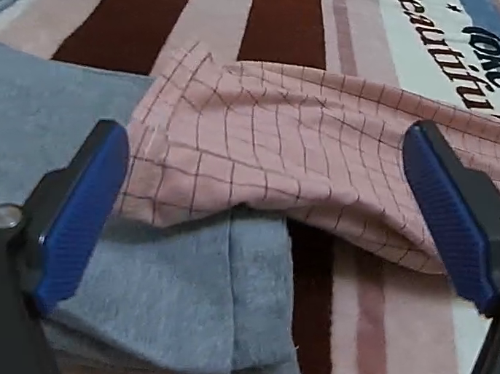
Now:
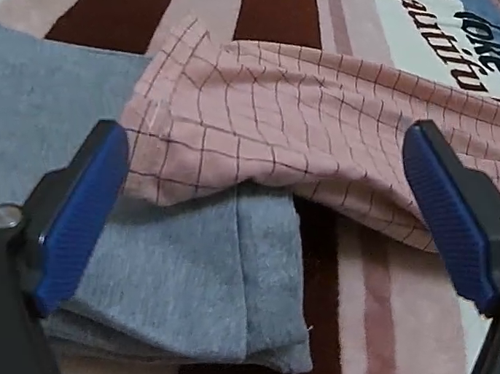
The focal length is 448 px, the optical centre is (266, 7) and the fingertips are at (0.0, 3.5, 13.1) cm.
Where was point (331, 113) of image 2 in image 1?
[332, 135]
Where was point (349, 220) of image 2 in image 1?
[344, 242]
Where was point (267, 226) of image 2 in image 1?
[257, 250]
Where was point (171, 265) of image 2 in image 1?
[165, 284]
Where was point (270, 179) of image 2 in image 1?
[262, 203]
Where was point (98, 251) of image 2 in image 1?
[96, 266]
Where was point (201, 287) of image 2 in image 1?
[193, 306]
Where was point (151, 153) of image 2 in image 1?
[148, 177]
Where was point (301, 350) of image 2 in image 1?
[289, 368]
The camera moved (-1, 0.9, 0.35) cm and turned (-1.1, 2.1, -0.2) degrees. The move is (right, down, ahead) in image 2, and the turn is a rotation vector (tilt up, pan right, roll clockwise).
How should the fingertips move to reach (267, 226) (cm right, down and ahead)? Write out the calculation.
Match in image 1: (257, 250)
Lens distortion: large, but it has little effect on this depth
With the camera's turn undone = (257, 250) rotated by (1.1, -2.1, 0.2) degrees = (240, 239)
Disparity in x = 240 - 267 = -27 px
Pixels from centre = 240 - 266 = -26 px
Depth = (focal length * move right - pixels from centre * move ahead) / disparity = (448 * (-1) - (-26) * 0.35) / (-27) = (-448 - (-9.1)) / (-27) = -438.9 / (-27) = 16.3 cm
Right of the camera: about 0.0 cm
Down from the camera: about 8.7 cm
Offset = (right, down, depth) - fingertips = (0.0, 8.7, 16.3) - (0.0, 3.5, 13.1) = (0.0, 5.2, 3.2) cm
If I closed now, would that point be between the fingertips? no
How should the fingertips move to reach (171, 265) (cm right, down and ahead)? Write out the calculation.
Match in image 1: (165, 284)
Lens distortion: too large to triangulate
Estimated depth: about 14.7 cm
Right of the camera: about -3.6 cm
Down from the camera: about 9.9 cm
Offset = (right, down, depth) - fingertips = (-3.6, 9.9, 14.7) - (0.0, 3.5, 13.1) = (-3.6, 6.4, 1.6) cm
If I closed now, would that point be between the fingertips? no
